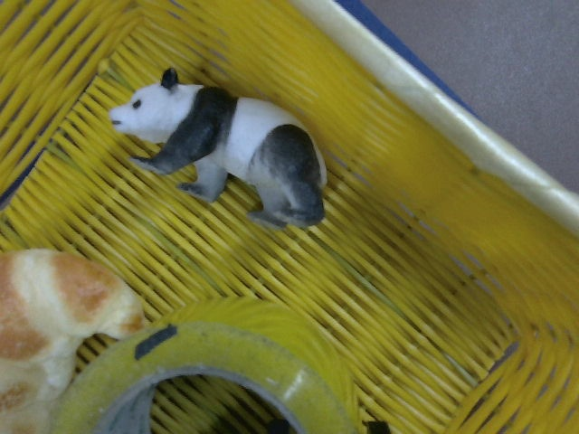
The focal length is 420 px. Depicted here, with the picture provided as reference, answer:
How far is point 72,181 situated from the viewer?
18.4cm

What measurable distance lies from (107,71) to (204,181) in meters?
0.066

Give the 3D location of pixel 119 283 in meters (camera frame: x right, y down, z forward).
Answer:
(-0.070, 0.028, 0.171)

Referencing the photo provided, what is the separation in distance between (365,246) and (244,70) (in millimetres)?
89

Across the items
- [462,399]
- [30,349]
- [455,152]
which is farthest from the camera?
[462,399]

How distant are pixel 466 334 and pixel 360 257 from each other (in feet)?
0.179

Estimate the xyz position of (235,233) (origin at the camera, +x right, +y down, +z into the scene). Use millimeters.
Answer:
(-24, 8, 184)

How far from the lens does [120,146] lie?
0.184m

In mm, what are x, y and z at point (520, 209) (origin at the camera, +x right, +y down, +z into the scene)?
(69, -2, 125)

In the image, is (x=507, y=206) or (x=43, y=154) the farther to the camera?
(x=43, y=154)

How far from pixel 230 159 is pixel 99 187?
0.067 meters

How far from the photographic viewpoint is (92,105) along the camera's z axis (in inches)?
7.18

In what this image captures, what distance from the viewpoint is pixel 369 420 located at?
0.574 feet

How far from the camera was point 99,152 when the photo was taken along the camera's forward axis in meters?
0.184

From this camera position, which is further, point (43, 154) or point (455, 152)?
point (43, 154)

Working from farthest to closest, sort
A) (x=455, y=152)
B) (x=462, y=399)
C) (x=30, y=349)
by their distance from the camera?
(x=462, y=399), (x=30, y=349), (x=455, y=152)

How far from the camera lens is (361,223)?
0.180 m

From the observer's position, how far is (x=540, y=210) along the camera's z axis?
4.68 inches

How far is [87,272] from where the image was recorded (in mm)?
163

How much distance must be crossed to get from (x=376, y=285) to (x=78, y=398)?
12.0 cm

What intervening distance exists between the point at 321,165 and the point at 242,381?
82 mm

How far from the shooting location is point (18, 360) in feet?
0.503
